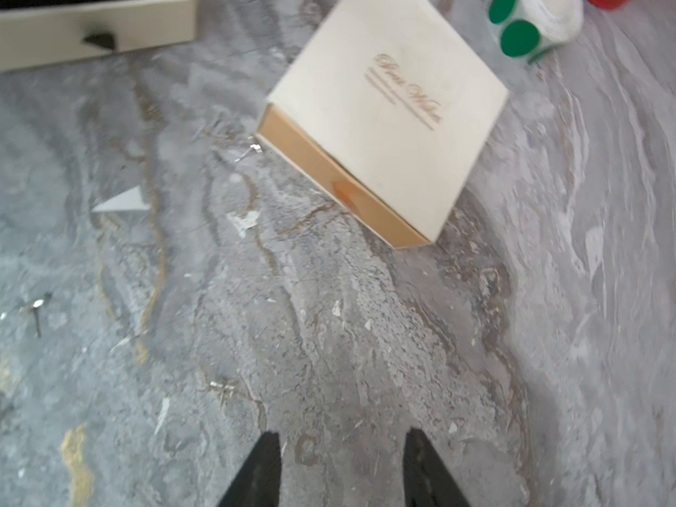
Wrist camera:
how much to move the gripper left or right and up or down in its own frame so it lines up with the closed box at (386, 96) Right by 0.017m, then up by 0.074m.
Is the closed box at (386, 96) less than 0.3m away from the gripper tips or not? Yes.
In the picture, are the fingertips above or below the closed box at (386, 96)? Below.
